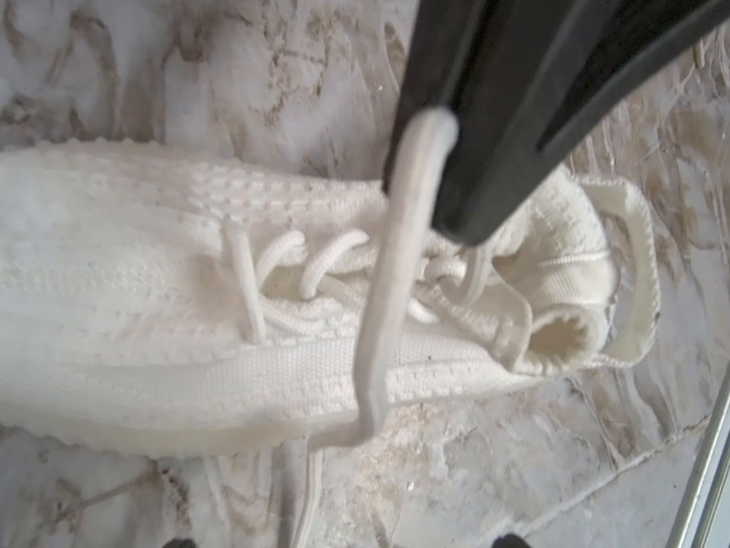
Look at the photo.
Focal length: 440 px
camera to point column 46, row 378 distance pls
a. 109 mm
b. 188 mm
a. 109 mm

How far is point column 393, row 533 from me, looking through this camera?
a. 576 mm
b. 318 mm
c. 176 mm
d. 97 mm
c. 176 mm

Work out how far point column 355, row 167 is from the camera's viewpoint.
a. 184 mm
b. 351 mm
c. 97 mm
a. 184 mm

